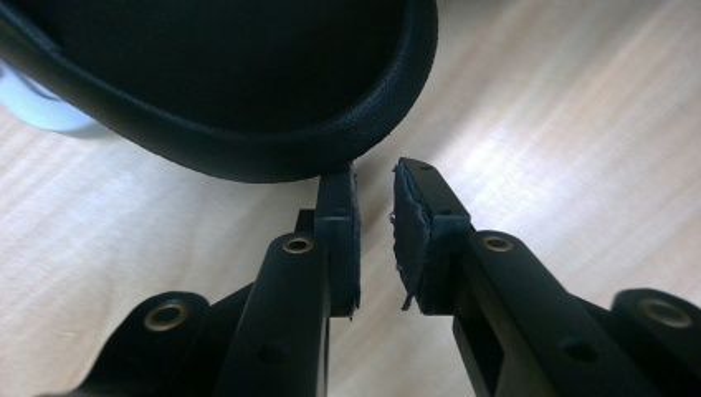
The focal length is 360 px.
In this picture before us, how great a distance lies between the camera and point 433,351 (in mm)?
123

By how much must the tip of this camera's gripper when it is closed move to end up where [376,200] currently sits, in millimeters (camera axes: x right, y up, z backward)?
(4, -5, -15)

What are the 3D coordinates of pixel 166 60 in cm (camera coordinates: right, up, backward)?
(-4.6, 3.4, -8.9)

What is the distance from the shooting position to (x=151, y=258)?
12.1cm

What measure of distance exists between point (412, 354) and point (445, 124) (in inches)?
3.15

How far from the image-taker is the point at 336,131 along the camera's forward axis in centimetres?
7.8

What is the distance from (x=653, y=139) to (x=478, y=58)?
69mm

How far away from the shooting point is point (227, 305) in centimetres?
6.5

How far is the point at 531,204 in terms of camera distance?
0.124m

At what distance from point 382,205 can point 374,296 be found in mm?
31

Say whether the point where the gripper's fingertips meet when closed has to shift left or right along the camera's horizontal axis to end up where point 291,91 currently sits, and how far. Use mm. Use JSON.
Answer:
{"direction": "left", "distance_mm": 18}

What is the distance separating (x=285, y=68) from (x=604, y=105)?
11.3 centimetres

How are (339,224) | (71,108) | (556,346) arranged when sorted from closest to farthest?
1. (556,346)
2. (339,224)
3. (71,108)

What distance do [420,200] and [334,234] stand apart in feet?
0.075

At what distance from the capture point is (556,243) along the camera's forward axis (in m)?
0.125

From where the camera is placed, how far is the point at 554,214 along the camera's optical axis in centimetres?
12.5

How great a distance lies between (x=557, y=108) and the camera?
0.410ft

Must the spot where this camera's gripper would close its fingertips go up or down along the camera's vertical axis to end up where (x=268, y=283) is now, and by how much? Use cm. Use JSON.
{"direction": "down", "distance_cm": 1.9}

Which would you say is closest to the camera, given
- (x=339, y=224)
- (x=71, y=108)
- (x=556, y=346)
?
(x=556, y=346)

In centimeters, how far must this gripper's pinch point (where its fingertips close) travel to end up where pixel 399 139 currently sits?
2.5

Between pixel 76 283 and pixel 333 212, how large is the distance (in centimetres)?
10.3

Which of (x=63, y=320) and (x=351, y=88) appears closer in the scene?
(x=351, y=88)

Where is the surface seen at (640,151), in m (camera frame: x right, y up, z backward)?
(0.102, 0.017, -0.126)

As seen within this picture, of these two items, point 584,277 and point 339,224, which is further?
point 584,277

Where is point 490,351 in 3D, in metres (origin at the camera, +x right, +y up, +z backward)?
(0.027, -0.029, -0.068)

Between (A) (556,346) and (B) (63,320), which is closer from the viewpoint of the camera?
(A) (556,346)

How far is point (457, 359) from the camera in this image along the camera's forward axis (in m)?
0.123
